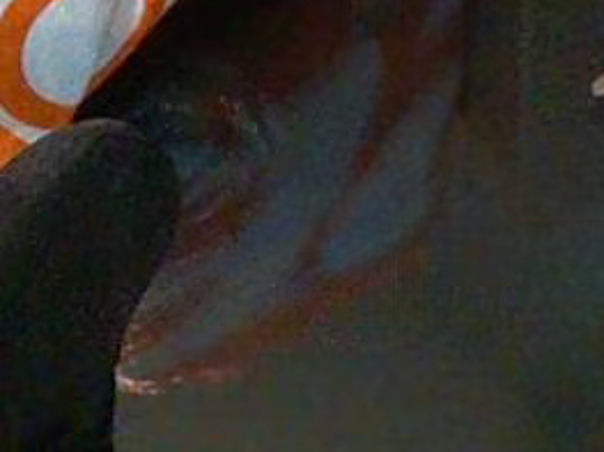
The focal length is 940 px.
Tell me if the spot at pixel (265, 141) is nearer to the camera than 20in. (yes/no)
yes
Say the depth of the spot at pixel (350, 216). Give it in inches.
9.9
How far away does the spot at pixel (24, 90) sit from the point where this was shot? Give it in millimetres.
245
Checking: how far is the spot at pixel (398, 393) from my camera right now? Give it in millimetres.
232
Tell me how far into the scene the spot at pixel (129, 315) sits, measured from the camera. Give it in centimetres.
9.5
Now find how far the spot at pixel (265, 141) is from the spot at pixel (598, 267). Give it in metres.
0.097
